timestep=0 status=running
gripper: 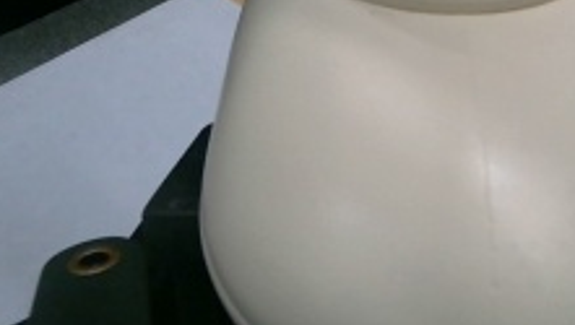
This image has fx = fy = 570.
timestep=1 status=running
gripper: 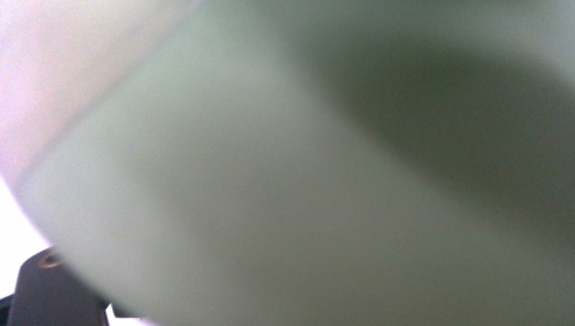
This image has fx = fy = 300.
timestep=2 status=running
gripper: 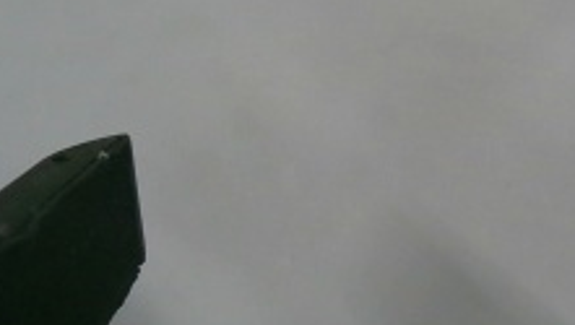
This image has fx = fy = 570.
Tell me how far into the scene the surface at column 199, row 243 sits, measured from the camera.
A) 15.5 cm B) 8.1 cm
A

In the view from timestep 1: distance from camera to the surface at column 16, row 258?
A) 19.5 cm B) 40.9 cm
A

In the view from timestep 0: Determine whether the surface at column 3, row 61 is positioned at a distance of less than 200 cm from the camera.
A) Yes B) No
A

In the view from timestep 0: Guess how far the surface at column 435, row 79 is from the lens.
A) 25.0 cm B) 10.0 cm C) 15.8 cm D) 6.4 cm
D

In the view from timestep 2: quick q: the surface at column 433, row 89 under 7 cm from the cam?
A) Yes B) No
B

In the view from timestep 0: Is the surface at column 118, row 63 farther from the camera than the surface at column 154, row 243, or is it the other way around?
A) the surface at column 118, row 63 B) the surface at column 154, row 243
A

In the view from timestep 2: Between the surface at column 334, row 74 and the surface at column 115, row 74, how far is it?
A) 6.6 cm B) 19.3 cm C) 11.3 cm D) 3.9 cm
A

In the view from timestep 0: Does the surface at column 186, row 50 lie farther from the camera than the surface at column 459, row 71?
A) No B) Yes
B

